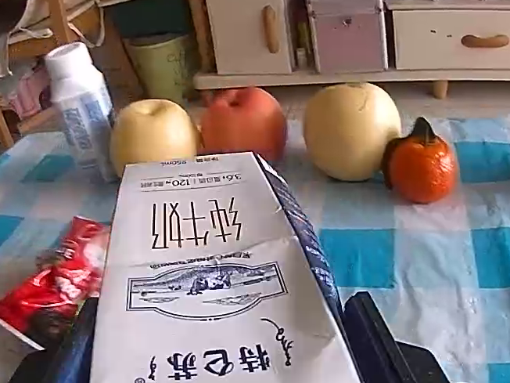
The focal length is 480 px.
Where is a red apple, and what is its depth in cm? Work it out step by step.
Position in the image: (241, 119)
Opposite edges: (202, 117), (286, 126)
Span in the image = √((286 − 202)² + (126 − 117)²) = 84 px
Actual span ≈ 7.2 cm
Distance = focal length × actual span / span in the image = 480 × 7.2 / 84 = 41.1 cm
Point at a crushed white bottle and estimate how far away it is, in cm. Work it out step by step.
Position in the image: (80, 94)
Opposite edges: (62, 121), (111, 104)
Span in the image = √((111 − 62)² + (121 − 104)²) = 52 px
Actual span ≈ 4.7 cm
Distance = focal length × actual span / span in the image = 480 × 4.7 / 52 = 43.4 cm
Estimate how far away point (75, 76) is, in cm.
39.8
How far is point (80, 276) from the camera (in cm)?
28.1
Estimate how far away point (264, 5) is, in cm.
132.9
